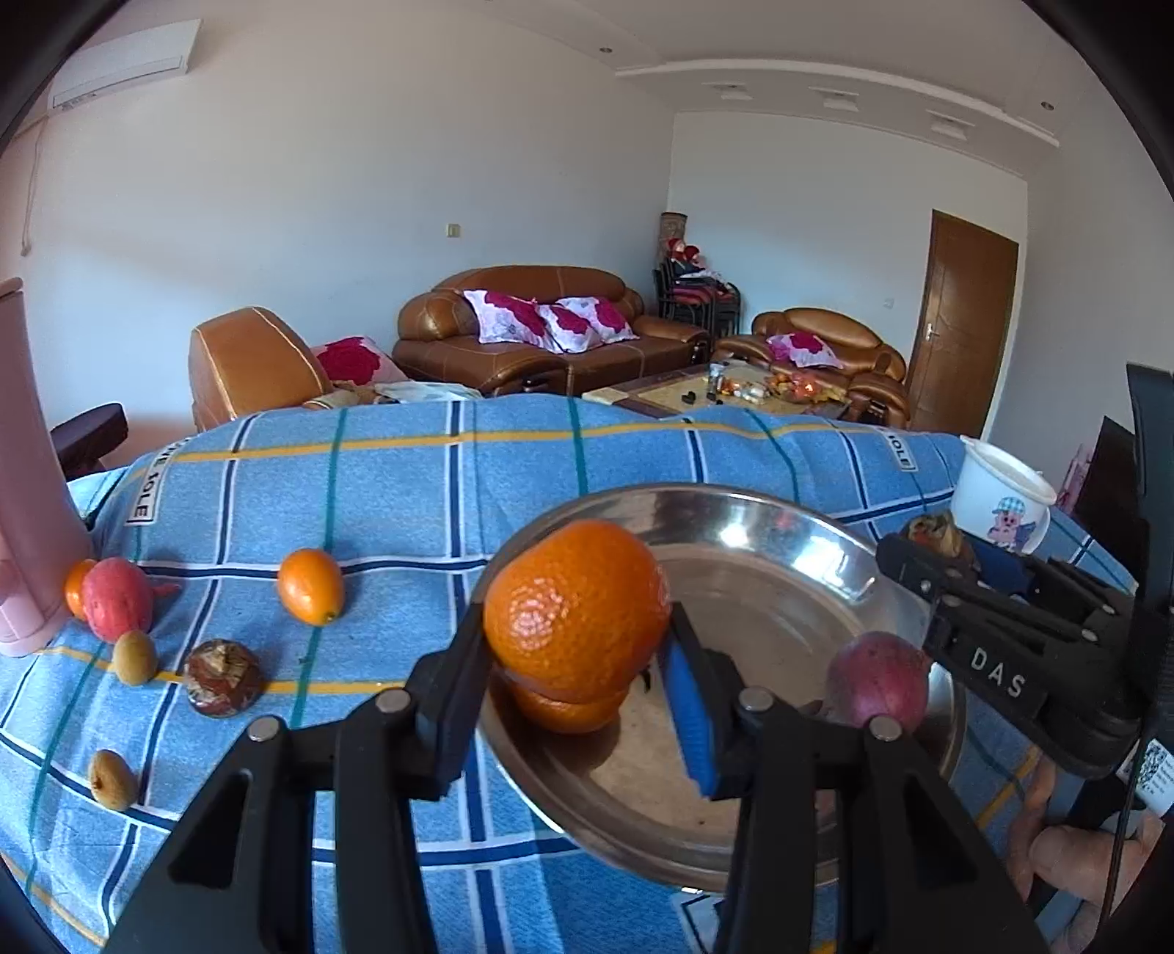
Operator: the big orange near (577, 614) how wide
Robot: Maybe 42 mm.
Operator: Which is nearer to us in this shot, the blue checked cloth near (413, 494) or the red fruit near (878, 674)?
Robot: The red fruit is closer to the camera.
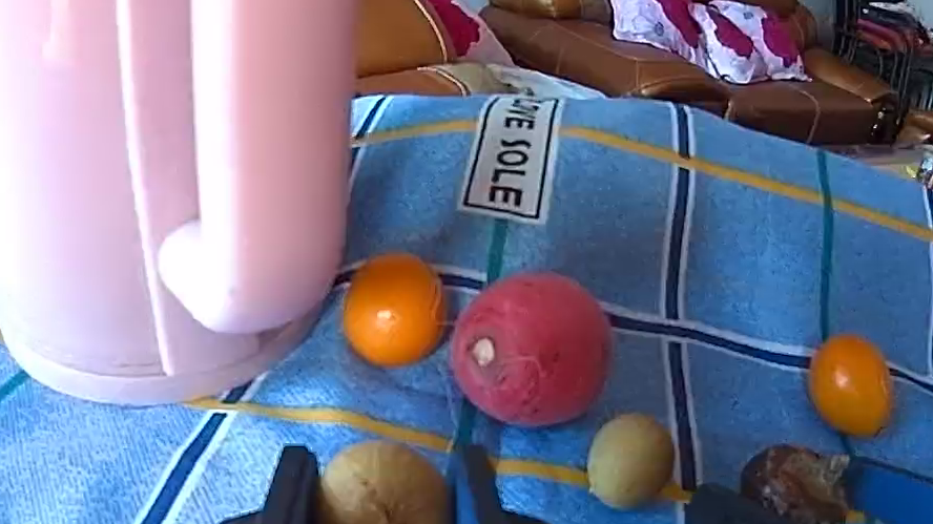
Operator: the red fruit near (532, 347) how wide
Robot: Maybe 51 mm.
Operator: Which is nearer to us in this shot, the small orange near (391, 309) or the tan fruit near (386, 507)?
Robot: The tan fruit is closer to the camera.
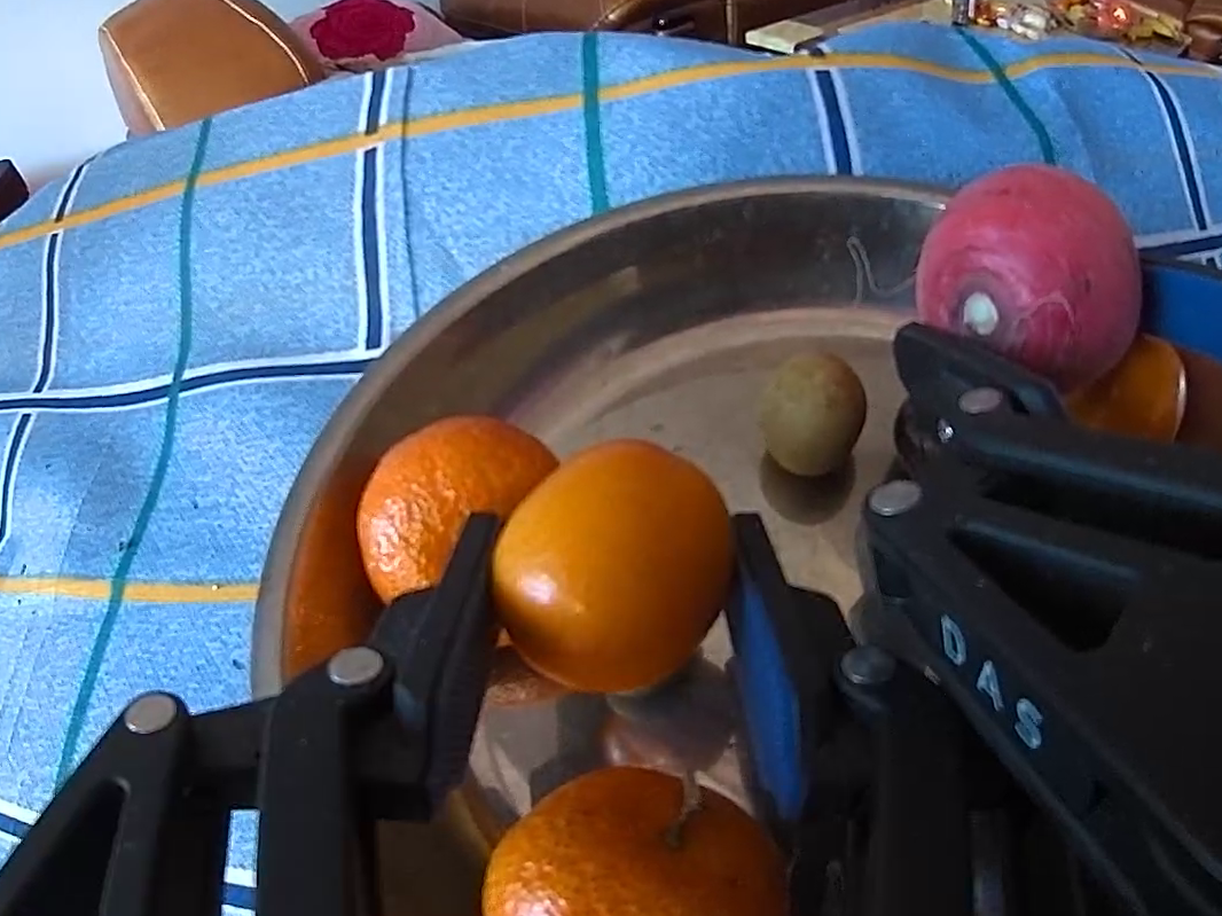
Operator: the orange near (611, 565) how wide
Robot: Maybe 33 mm.
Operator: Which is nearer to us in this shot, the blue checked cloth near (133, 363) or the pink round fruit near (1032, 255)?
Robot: The pink round fruit is closer to the camera.
